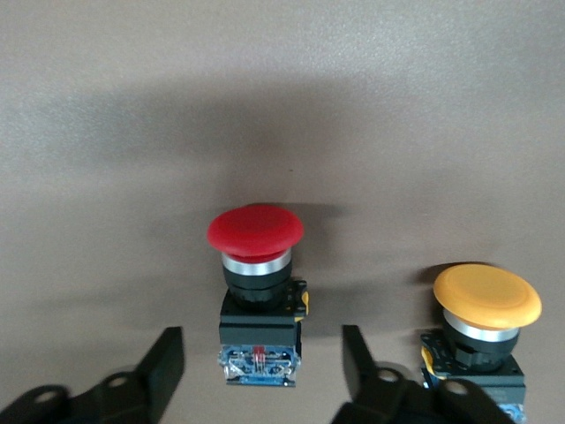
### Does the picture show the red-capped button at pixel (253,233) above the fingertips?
Yep

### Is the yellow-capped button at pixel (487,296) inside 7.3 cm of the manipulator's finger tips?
Nope

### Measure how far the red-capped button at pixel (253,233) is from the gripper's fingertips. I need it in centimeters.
6.0

